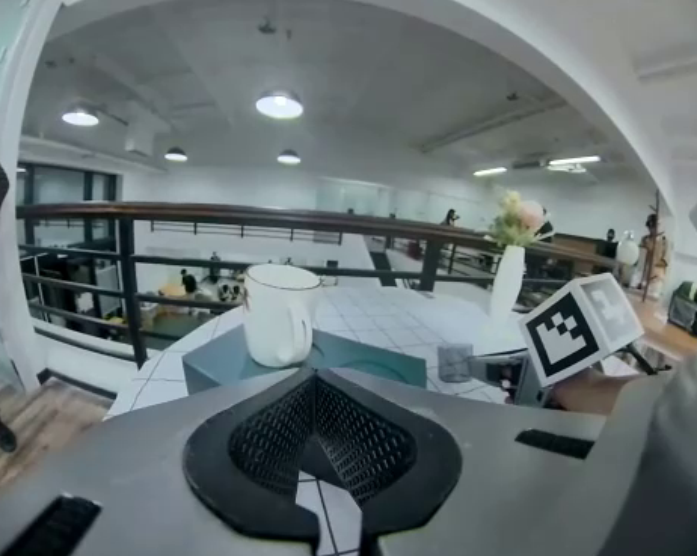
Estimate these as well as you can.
is the point at [299, 216] behind the point at [237, 140] depth-wise Answer: no
is the point at [510, 377] behind the point at [353, 121] depth-wise Answer: no
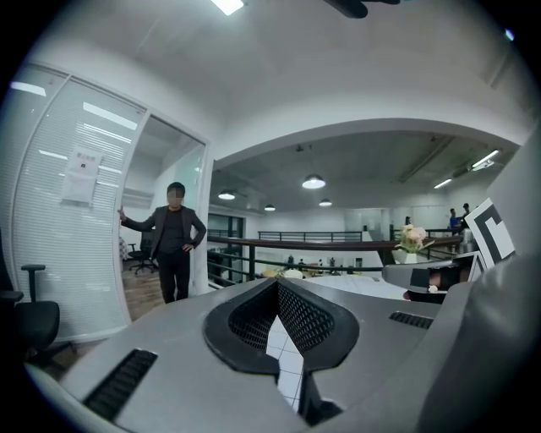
is the point at [201, 257] behind the point at [385, 186] depth-wise Answer: no
is the point at [172, 238] behind the point at [302, 219] depth-wise Answer: no
